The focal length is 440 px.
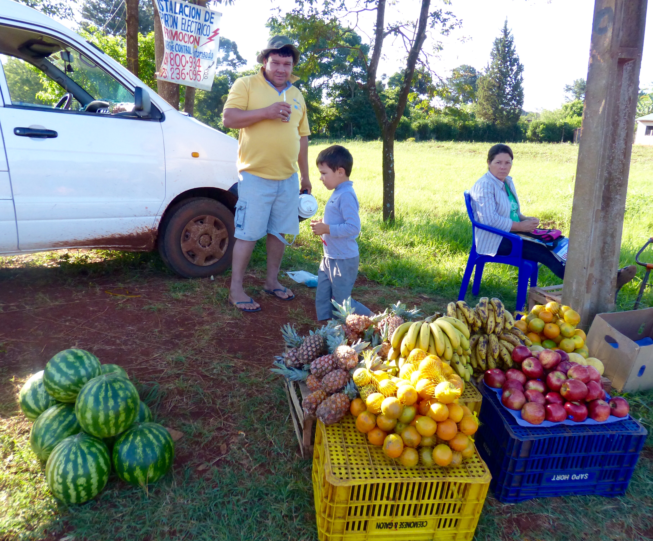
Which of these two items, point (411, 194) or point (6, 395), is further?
point (411, 194)

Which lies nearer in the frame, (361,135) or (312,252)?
(312,252)

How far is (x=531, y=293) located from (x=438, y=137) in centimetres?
4234

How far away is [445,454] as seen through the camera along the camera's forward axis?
1902mm

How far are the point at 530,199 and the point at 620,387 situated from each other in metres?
9.21

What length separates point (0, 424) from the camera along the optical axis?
2.56 m

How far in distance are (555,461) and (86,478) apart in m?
2.25

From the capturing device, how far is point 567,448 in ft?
7.29

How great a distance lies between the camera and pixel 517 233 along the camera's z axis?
4.53m

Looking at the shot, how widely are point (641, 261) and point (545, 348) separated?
4790 millimetres

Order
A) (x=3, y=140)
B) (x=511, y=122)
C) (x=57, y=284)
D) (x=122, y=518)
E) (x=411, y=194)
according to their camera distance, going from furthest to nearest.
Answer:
(x=511, y=122) → (x=411, y=194) → (x=57, y=284) → (x=3, y=140) → (x=122, y=518)

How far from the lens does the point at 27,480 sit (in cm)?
219

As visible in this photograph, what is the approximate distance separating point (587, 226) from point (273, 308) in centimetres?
285

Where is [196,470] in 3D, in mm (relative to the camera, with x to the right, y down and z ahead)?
(-690, 1059, 2355)

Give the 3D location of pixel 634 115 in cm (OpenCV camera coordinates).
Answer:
(244, -123, 352)

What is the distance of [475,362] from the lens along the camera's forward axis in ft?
8.69

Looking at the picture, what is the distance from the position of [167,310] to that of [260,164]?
161 centimetres

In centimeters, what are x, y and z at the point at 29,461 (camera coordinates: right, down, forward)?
(-154, 99, 230)

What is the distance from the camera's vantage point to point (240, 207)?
4.04 meters

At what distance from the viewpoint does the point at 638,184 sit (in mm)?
14273

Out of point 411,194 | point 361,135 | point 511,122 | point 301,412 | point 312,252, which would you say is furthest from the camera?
point 511,122

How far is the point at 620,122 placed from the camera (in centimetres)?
343
